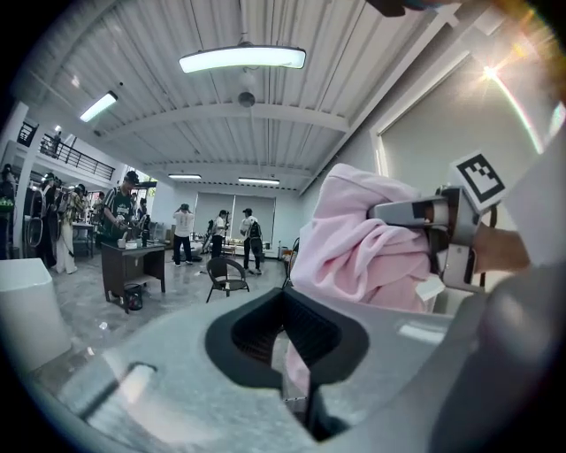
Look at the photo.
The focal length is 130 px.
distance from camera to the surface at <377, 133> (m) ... 1.41
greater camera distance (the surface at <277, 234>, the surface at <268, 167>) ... surface at <277, 234>
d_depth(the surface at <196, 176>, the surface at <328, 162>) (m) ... 0.56
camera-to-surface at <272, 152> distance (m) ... 2.83
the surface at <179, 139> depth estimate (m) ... 2.16
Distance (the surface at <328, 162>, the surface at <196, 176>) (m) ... 3.67
